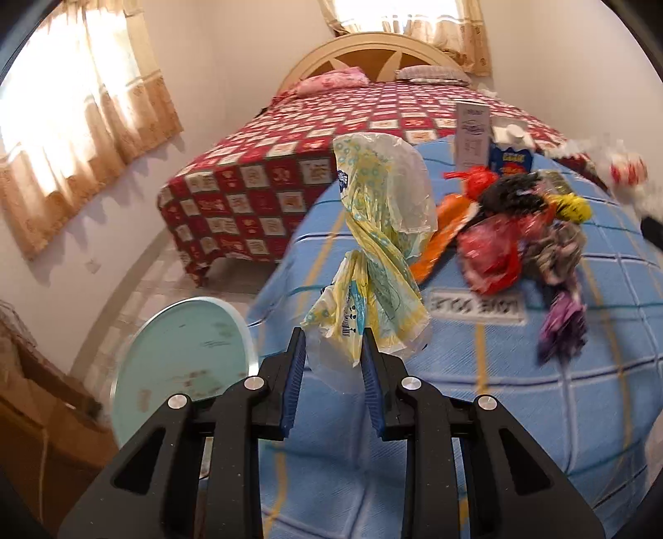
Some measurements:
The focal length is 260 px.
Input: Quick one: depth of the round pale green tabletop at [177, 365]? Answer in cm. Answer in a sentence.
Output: The camera is separated from the round pale green tabletop at [177, 365] by 31.7 centimeters.
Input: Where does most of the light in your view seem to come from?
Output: Bright daylight through the curtained windows
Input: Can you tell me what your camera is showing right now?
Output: I see a bedroom with a red patterned bed, a surface covered in blue plaid cloth holding crumpled plastic bags and cartons, a round pale green surface on the left, and my black gripper jaws reaching towards a yellow printed plastic bag.
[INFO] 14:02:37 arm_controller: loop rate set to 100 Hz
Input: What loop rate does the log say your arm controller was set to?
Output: The loop rate was set to 100 Hz.
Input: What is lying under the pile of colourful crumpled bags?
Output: A blue plaid cloth
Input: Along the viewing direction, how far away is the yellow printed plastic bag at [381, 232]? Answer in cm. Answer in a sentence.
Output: The yellow printed plastic bag at [381, 232] has a depth from the camera of 13.0 centimeters.
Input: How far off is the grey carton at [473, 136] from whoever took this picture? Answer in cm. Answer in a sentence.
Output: From where the picture was taken, the grey carton at [473, 136] is about 30.8 centimeters away.
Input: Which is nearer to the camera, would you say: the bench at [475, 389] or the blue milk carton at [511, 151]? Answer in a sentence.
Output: For the bench at [475, 389] versus the blue milk carton at [511, 151], closer to the camera is the bench.
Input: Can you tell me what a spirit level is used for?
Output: A spirit level is used to check whether a surface is perfectly horizontal or vertical.
